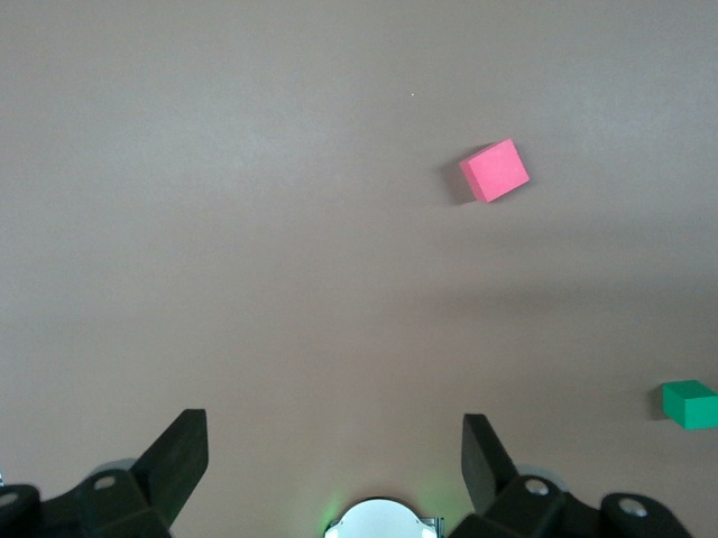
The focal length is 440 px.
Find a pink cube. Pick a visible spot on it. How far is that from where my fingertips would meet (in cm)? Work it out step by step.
Where the fingertips would meet: at (335, 438), depth ≈ 16.4 cm
Pink cube: at (495, 170), depth ≈ 54.5 cm
Ahead = object depth - fingertip depth = 54.5 - 16.4 = 38.1 cm
Right of the fingertips ≈ 17.7 cm
Down from the fingertips ≈ -19.2 cm
Distance = √(ahead² + right² + down²) = √(38.1² + 17.7² + (-19.2)²) = 46.2 cm
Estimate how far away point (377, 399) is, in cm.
68.1
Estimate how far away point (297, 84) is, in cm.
58.5
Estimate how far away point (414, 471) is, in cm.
70.6
